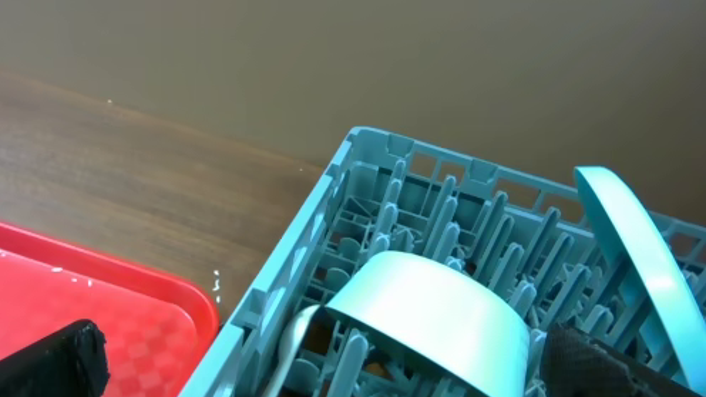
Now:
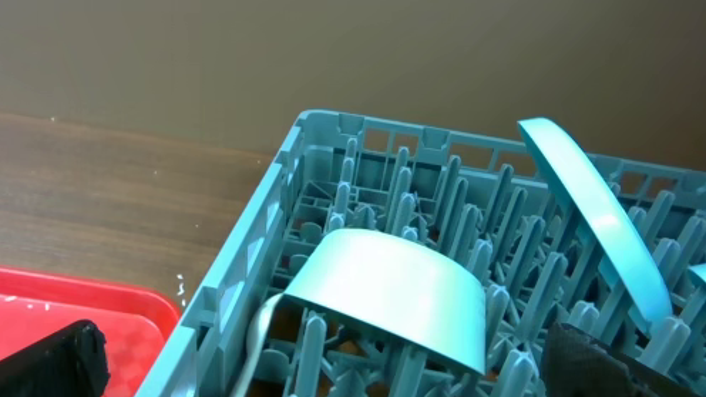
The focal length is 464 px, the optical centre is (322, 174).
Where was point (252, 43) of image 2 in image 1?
[311, 53]
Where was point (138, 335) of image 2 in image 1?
[173, 324]
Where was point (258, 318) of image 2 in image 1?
[293, 326]
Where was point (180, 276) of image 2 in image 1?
[216, 272]
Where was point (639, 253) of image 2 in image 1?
[693, 318]
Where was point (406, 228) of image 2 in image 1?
[450, 258]
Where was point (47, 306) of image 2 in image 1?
[90, 283]
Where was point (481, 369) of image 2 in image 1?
out of view
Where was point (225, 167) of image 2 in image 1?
[268, 170]
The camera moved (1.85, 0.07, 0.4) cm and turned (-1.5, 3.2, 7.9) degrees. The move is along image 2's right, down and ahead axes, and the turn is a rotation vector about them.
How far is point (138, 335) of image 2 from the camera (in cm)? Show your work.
In image 1: (173, 324)
Lens distortion: small
Corrected for the turn = (173, 324) rotated by (1.5, -3.2, -7.9) degrees = (167, 334)
Parallax in x = 167 − 138 = 29 px
Pixels from centre = 167 − 322 = -155 px
Depth = (focal length × move right − pixels from centre × move ahead) ÷ parallax = (464 × 1.85 − (-155) × 0.4) ÷ 29 = (858.4 − (-62)) ÷ 29 = 920.4 ÷ 29 = 31.7 cm
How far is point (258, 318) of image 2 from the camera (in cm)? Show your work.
In image 1: (293, 326)
Lens distortion: small
Corrected for the turn = (293, 326) rotated by (1.5, -3.2, -7.9) degrees = (288, 318)
Parallax in x = 288 − 258 = 30 px
Pixels from centre = 288 − 322 = -34 px
Depth = (focal length × move right − pixels from centre × move ahead) ÷ parallax = (464 × 1.85 − (-34) × 0.4) ÷ 30 = (858.4 − (-13.6)) ÷ 30 = 872 ÷ 30 = 29.1 cm
